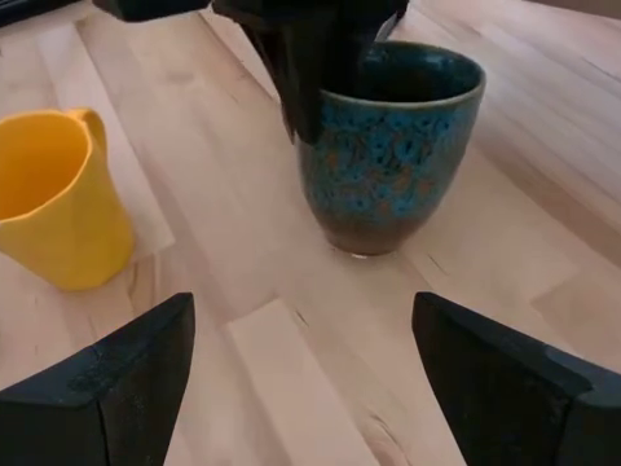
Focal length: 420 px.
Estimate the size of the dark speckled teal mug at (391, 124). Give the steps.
Actual size ~ 12.9 cm
Edge pixels: (333, 245), (431, 45)
Apparent size = sqrt((431 - 333)**2 + (245 - 45)**2) = 223 px
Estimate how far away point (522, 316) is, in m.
0.267
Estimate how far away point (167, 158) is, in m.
0.369
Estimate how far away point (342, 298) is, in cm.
28.3
